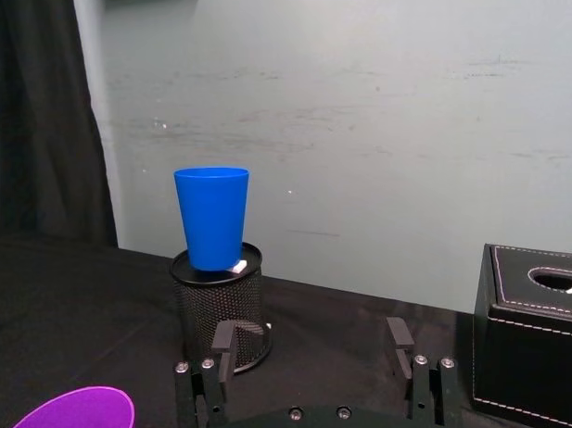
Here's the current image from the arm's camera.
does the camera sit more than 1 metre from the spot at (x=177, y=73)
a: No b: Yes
a
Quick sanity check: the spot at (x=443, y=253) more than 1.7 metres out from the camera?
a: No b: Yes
a
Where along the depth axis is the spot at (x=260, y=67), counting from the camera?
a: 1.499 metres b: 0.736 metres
b
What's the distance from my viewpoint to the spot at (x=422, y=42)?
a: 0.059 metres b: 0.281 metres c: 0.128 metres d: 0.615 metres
d
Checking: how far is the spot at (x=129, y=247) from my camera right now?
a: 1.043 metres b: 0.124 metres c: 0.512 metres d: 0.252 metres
a
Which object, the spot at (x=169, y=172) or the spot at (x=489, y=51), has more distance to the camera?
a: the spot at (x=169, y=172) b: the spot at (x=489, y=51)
a
